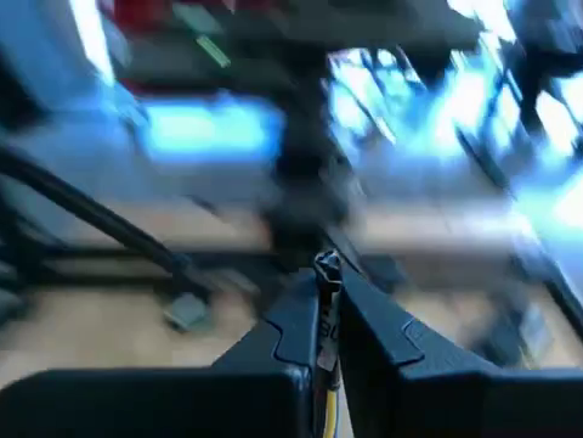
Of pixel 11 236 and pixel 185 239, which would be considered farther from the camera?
pixel 185 239

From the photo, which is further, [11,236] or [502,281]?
[502,281]

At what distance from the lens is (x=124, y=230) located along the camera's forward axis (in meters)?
0.484

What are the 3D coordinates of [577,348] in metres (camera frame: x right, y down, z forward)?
(0.375, 0.170, 0.511)

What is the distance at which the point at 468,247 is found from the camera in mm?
649

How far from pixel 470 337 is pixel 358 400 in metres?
0.508

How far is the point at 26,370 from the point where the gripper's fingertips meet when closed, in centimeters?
50.2

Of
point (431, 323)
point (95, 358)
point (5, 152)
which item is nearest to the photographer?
point (5, 152)

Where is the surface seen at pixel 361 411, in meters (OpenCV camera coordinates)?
(0.013, 0.037, 0.075)

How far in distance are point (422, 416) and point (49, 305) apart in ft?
1.979

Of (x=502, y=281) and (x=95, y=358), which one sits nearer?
(x=95, y=358)

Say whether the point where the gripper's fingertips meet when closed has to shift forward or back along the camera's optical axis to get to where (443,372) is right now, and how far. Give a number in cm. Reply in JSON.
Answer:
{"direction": "back", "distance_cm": 5.4}

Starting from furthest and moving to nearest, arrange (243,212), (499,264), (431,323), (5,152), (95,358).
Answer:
(243,212), (499,264), (431,323), (95,358), (5,152)

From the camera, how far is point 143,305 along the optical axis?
0.539 meters

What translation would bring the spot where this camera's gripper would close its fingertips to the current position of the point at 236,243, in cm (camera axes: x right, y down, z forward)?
(-10.1, 2.2, 53.7)

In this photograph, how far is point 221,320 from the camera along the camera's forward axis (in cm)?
52.5

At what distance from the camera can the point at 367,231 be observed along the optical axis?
0.678 m

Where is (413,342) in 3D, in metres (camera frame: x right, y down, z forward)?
(0.020, 0.020, 0.065)

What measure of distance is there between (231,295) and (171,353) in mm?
114

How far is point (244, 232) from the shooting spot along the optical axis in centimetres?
66.9

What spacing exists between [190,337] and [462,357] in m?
0.486

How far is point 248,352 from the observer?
61 millimetres

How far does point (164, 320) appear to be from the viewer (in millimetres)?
522

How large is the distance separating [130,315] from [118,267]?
0.080m

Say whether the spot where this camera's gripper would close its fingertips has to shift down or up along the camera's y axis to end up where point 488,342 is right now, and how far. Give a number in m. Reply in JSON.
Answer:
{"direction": "down", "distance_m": 0.133}

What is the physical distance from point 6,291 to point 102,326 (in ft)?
0.519

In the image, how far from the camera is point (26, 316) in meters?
0.516
